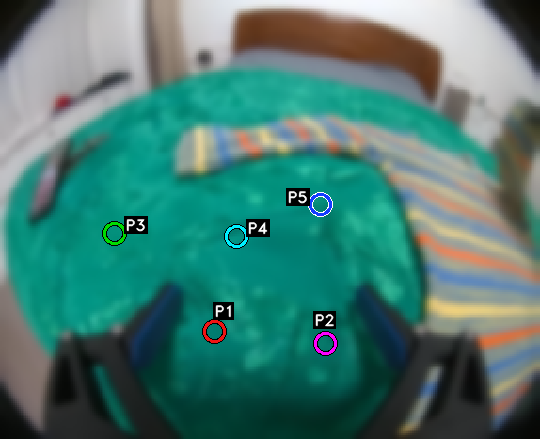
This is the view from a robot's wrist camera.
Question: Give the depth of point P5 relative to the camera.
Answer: Somewhere near 6.2 inches.

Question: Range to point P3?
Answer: About 5.2 inches.

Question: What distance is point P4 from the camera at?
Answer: Roughly 5.4 inches.

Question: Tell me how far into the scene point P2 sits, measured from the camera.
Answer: Maybe 3.6 inches.

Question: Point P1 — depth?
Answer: That's 3.7 inches.

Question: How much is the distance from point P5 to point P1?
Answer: Straight line: 4.6 inches.

